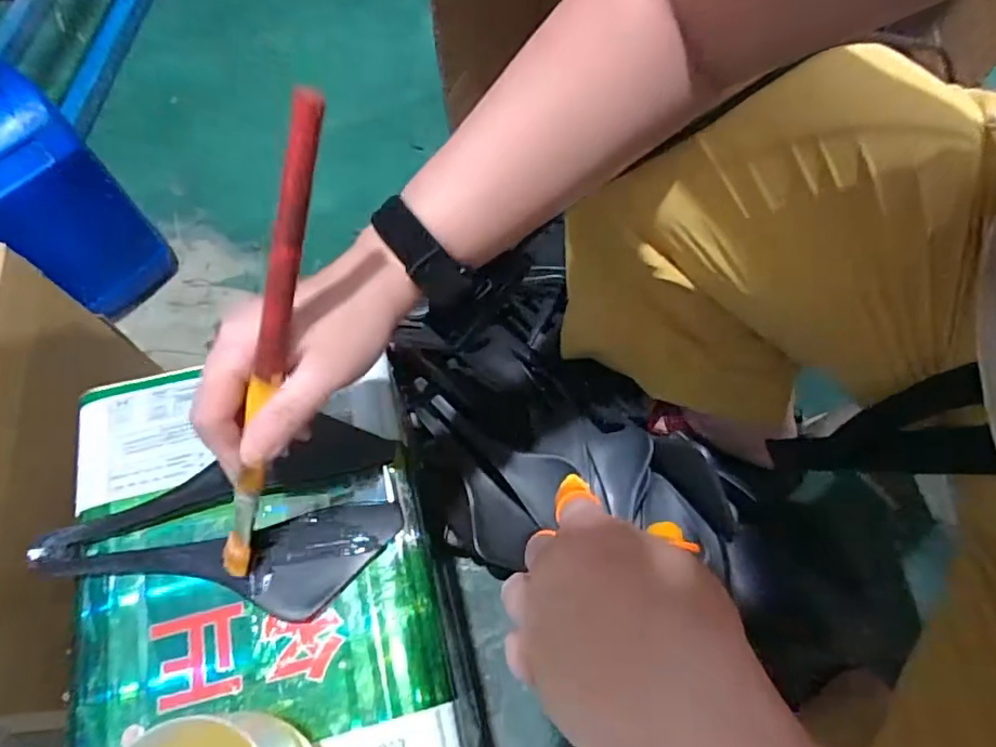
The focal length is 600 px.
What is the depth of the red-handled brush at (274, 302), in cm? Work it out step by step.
Edges: (313, 90), (234, 575)
Physical size parallel to the image plane ≈ 24.0 cm
Size in the image = √((313 − 234)² + (575 − 90)²) = 491 px
Distance = focal length × physical size ÷ size in the image = 600 × 24.0 ÷ 491 = 29.3 cm
